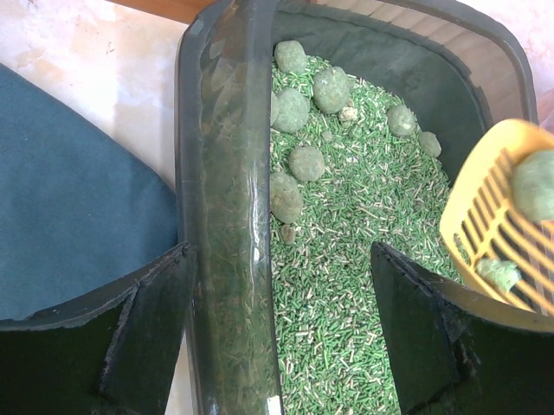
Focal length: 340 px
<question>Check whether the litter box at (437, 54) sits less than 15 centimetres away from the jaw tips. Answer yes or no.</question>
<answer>no</answer>
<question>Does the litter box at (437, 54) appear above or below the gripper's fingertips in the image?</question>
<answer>above</answer>
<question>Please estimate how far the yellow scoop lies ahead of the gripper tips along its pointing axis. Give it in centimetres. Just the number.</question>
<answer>1.8</answer>
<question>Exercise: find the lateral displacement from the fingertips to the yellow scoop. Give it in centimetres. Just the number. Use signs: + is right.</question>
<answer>9.6</answer>
